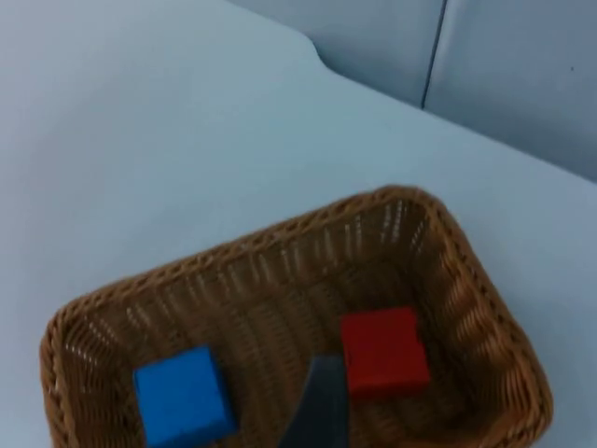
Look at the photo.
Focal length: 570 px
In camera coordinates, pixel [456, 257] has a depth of 38.3 centimeters.
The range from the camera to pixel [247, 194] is 48.8 centimeters.
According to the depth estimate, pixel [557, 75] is 44.1 centimeters from the camera.
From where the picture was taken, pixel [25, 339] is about 44.2 centimeters away.
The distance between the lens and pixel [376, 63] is 54.1 centimeters.
